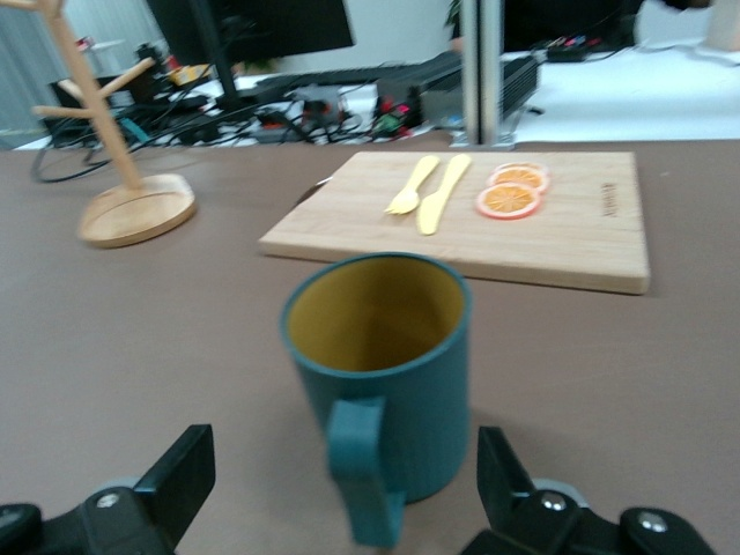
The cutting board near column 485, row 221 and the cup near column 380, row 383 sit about 27.3 centimetres from each other.
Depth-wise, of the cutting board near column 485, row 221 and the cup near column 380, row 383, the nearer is the cup.
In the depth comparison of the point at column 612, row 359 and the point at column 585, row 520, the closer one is the point at column 585, row 520.
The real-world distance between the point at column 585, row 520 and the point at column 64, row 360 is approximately 38.2 centimetres.
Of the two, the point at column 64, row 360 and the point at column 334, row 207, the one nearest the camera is the point at column 64, row 360.
